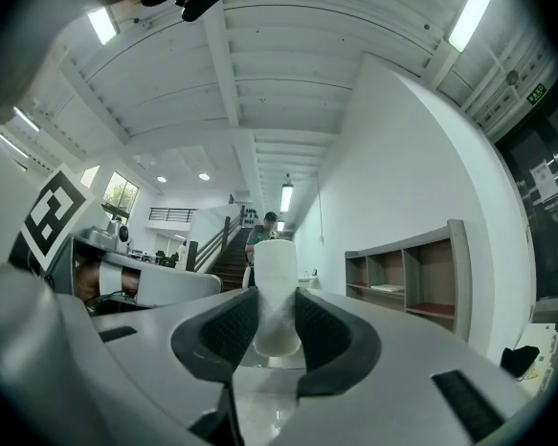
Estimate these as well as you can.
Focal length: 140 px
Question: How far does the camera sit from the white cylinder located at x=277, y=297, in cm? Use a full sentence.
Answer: The white cylinder located at x=277, y=297 has a depth from the camera of 10.4 cm.

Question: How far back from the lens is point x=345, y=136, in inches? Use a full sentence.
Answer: Point x=345, y=136 sits 54.5 in from the camera.

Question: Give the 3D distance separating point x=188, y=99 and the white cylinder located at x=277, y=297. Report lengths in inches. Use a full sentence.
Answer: A straight line from point x=188, y=99 to the white cylinder located at x=277, y=297 would be 84.1 in long.

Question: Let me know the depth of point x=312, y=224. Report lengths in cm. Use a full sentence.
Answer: Point x=312, y=224 sits 280.8 cm from the camera.

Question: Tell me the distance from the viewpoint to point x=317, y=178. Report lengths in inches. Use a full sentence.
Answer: Looking through the camera, point x=317, y=178 is about 101.5 in away.

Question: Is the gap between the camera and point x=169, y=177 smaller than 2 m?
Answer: No.

